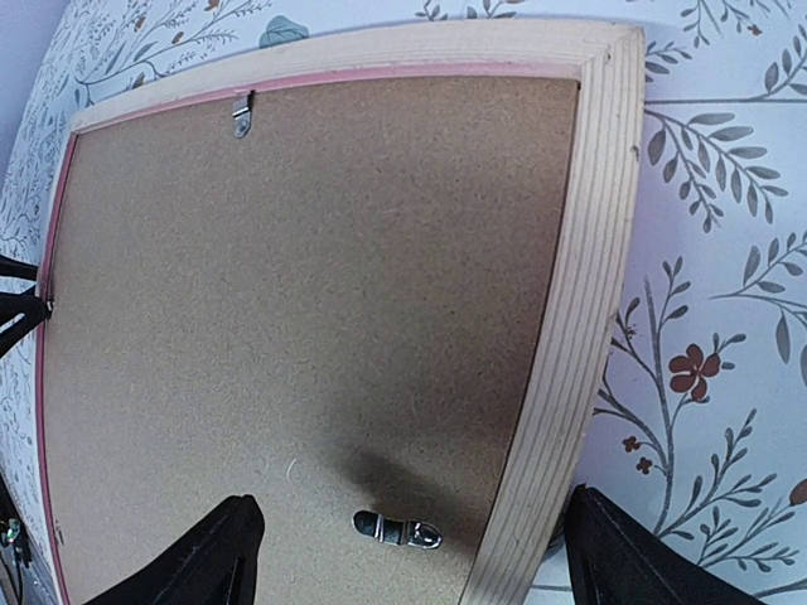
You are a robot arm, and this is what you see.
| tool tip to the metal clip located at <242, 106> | 6 in |
